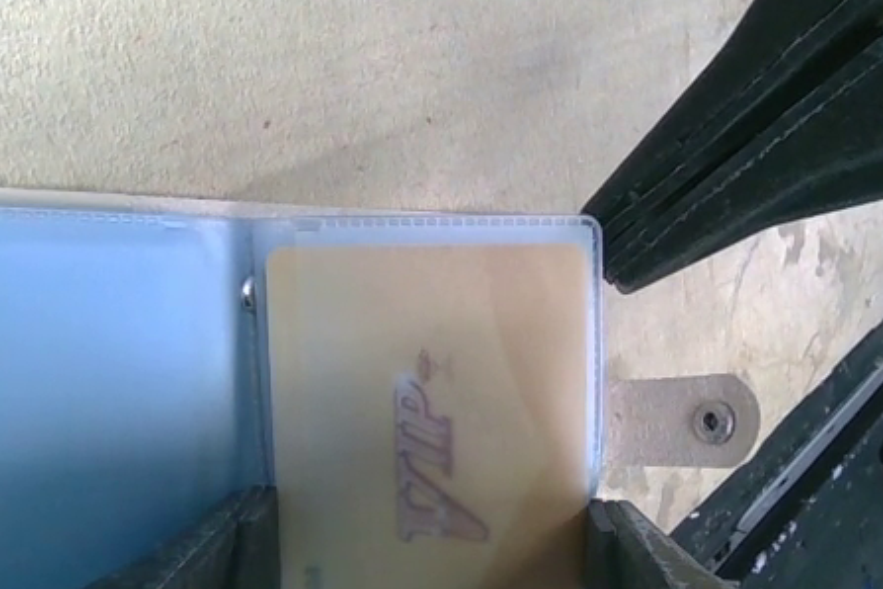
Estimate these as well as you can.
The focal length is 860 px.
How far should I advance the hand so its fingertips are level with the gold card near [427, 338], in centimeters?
Roughly 1.8 centimeters ahead of the tips.
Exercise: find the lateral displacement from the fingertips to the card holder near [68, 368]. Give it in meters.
Maybe 0.054 meters left.
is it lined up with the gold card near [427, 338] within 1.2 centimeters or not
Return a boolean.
false
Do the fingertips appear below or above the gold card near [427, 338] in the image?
In the image, the fingertips are below the gold card near [427, 338].
